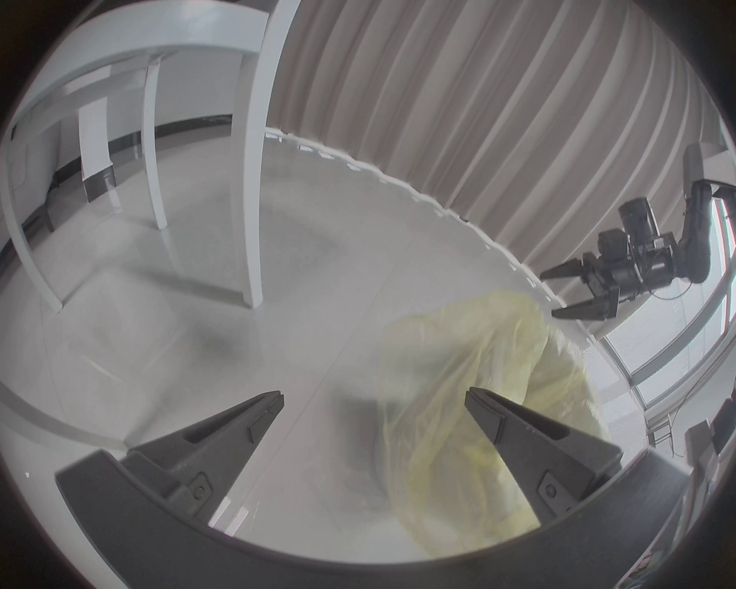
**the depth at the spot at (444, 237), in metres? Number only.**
0.833

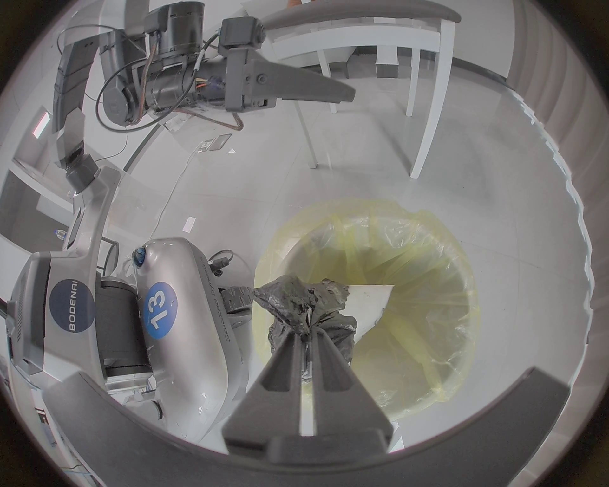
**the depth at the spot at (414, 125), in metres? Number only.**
0.485

